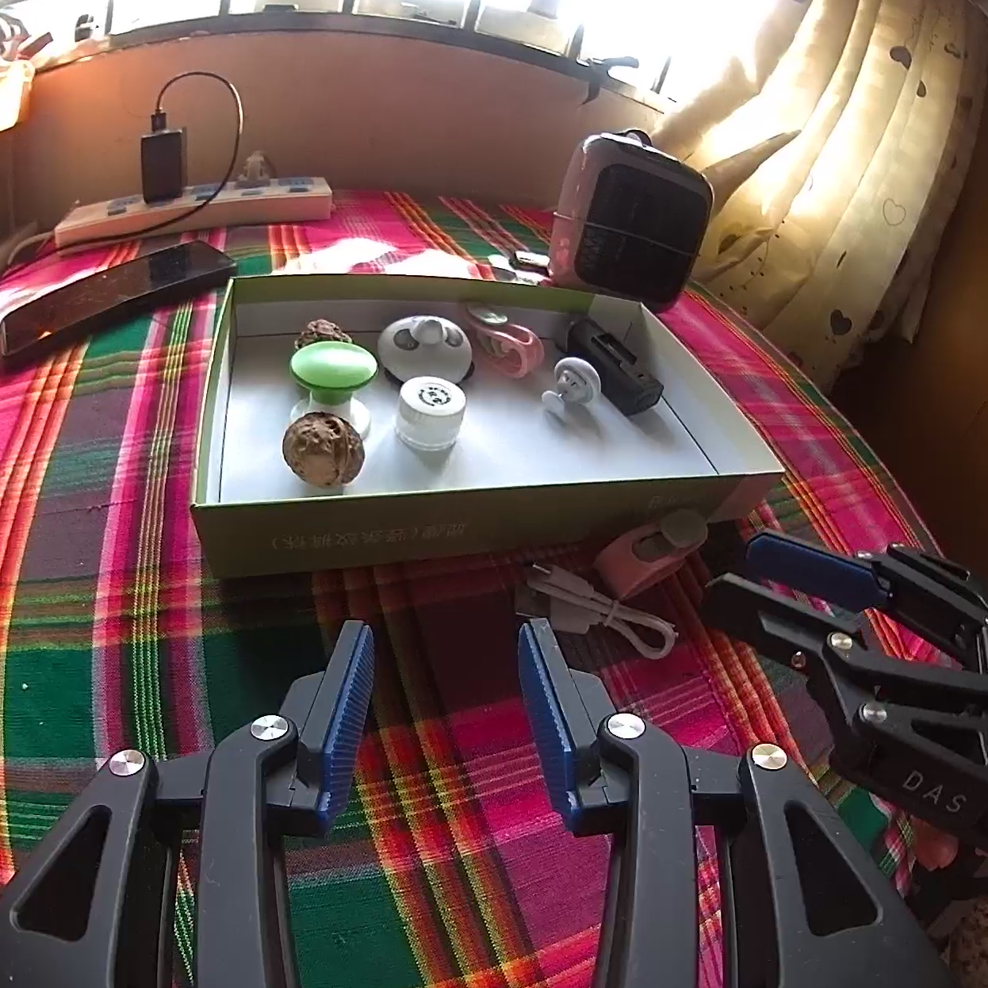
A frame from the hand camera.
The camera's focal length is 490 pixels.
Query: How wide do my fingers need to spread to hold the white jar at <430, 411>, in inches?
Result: 1.0 inches wide.
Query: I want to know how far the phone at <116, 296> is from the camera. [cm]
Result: Its depth is about 22.4 centimetres.
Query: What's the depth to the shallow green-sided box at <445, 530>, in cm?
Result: About 15.1 centimetres.
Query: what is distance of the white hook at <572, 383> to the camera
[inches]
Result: It's roughly 8.8 inches from the lens.
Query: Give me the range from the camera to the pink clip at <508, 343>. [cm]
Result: I'd say 23.2 centimetres.
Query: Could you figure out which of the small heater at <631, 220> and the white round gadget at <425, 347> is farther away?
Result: I think the small heater.
